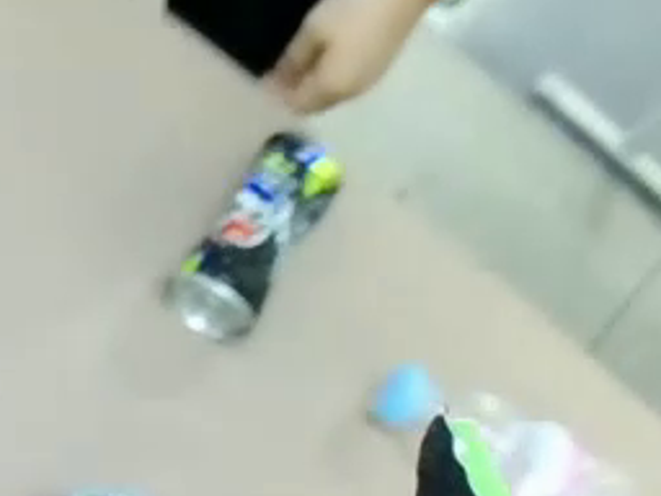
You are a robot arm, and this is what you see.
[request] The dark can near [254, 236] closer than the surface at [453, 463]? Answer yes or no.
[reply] No
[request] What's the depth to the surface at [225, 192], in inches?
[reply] Roughly 20.9 in
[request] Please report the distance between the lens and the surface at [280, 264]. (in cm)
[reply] Roughly 48.9 cm
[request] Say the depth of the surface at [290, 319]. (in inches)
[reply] Roughly 20.5 in
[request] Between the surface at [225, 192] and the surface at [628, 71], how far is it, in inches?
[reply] Roughly 59.4 in
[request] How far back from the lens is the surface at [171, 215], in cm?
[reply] Roughly 51.1 cm
